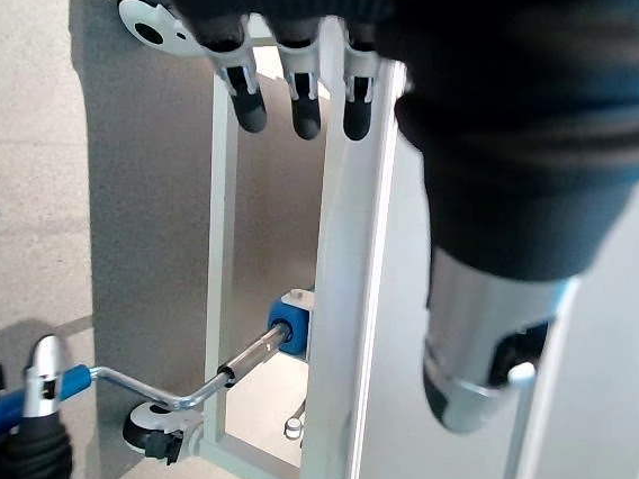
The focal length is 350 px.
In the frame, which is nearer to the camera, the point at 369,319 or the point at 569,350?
the point at 569,350

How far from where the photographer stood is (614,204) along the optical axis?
54mm

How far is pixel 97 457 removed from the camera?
1.739 feet

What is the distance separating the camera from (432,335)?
0.08 meters

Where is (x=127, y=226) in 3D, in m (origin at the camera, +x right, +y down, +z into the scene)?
(-0.284, -0.019, 0.547)

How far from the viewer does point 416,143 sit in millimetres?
64

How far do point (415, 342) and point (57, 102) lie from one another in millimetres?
524

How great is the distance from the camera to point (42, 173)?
47.0 cm

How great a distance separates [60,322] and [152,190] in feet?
0.73

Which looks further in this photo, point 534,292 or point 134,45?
point 134,45

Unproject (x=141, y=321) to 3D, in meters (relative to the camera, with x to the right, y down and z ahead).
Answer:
(-0.280, 0.130, 0.573)

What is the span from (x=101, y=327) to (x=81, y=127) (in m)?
0.28

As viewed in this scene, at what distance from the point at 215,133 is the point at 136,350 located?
359 millimetres

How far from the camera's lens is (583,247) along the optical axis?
0.06m

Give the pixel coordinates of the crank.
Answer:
[181,403]

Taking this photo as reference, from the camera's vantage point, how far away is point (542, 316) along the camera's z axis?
65 millimetres

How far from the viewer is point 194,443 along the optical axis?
1.713 feet

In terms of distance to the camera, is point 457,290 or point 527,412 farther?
point 527,412
